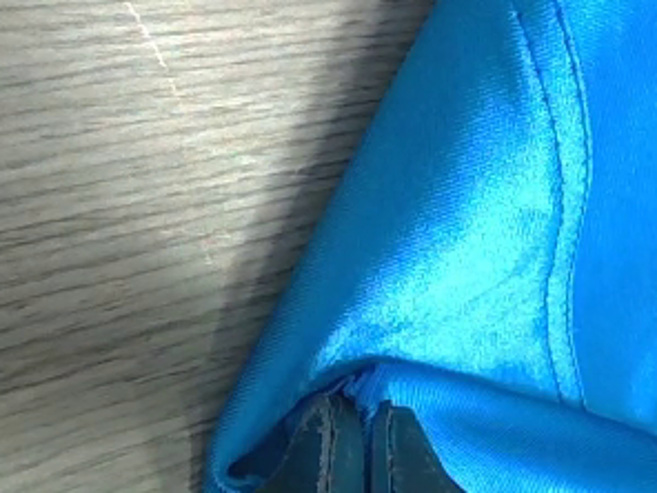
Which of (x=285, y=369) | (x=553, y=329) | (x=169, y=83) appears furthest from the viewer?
(x=553, y=329)

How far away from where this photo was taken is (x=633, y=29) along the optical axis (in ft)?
0.55

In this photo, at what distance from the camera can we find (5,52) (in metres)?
0.11

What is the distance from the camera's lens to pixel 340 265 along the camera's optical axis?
13.8cm

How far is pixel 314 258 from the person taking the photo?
13.8cm

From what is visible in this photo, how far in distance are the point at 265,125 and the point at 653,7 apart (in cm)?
8.7

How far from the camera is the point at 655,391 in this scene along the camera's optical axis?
0.702 feet

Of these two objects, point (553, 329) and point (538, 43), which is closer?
point (538, 43)

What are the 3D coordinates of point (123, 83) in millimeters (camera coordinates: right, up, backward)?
(-26, 21, -115)

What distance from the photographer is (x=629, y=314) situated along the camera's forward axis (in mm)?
197

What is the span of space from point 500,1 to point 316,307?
2.16 inches

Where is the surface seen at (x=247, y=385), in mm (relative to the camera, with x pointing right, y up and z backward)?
(-13, -22, -139)

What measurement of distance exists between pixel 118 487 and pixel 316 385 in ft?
0.12

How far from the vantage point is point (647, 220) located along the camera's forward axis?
0.624 feet

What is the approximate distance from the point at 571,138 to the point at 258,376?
6.5cm

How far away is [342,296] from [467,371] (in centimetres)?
4.1

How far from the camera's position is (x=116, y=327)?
0.13m

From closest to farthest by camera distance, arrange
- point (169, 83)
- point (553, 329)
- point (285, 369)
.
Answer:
point (169, 83)
point (285, 369)
point (553, 329)

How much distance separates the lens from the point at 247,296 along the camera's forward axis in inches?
5.39

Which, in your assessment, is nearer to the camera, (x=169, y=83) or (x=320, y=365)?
(x=169, y=83)

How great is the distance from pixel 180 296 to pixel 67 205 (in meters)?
0.02

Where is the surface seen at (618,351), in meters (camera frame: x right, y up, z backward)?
(0.068, -0.025, -0.198)

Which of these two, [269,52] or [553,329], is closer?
[269,52]
